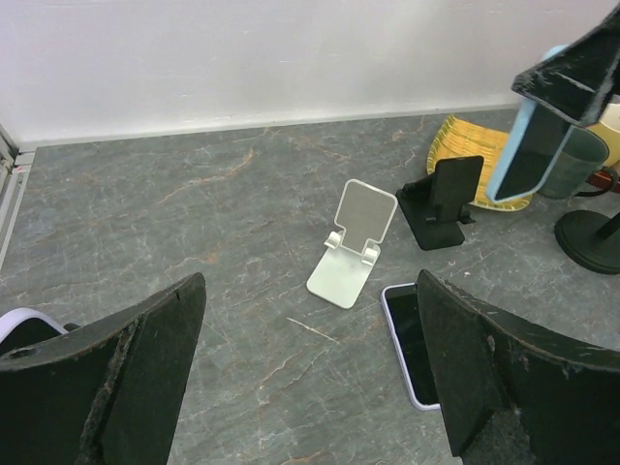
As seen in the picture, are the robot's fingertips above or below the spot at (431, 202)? Below
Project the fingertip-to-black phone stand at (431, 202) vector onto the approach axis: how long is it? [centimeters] 26.9 centimeters
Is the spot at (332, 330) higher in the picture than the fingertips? No
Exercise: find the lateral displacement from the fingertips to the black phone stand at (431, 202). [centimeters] Right 15.5 centimeters
